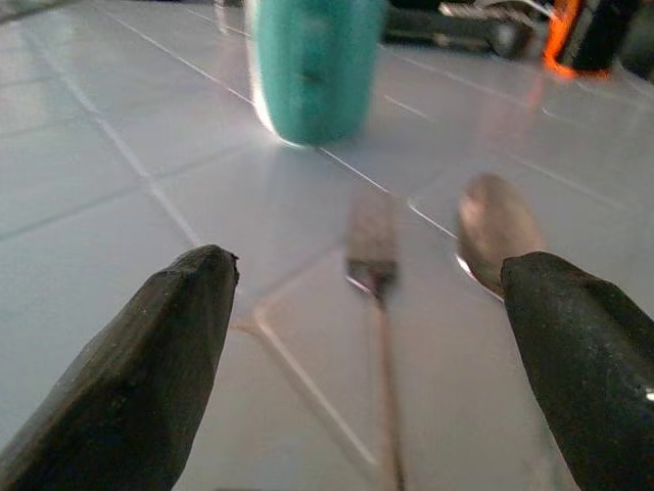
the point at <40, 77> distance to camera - 14 in
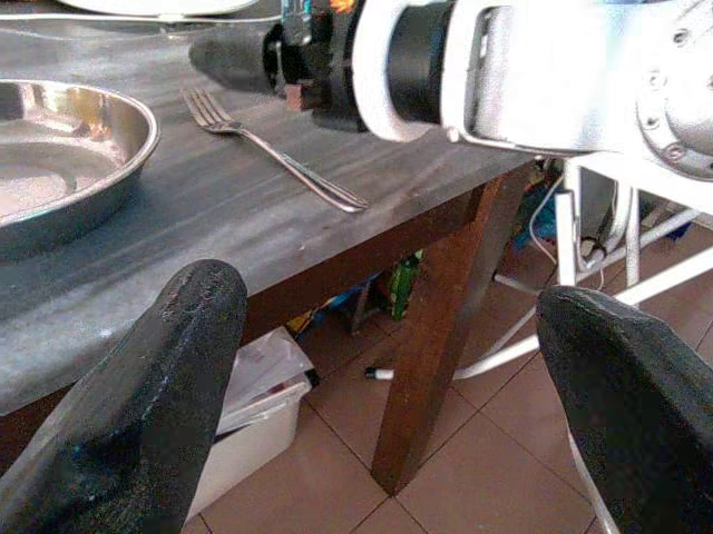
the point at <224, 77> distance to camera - 9 in
